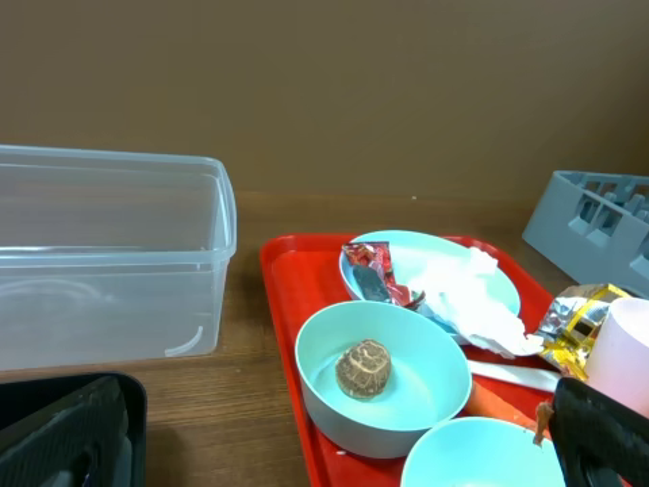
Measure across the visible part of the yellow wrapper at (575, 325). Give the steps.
Physical size ≈ 7.7 cm
Opposite edges: (555, 366), (596, 284)
Size in the image = √((596 − 555)² + (366 − 284)²) = 92 px
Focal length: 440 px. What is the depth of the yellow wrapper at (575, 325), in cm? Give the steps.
Distance = focal length × physical size ÷ size in the image = 440 × 7.7 ÷ 92 = 36.8 cm
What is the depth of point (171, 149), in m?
0.561
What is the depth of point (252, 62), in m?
0.536
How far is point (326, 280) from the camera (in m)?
0.447
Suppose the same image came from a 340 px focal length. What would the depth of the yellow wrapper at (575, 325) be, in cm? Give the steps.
Distance = focal length × physical size ÷ size in the image = 340 × 7.7 ÷ 92 = 28.5 cm
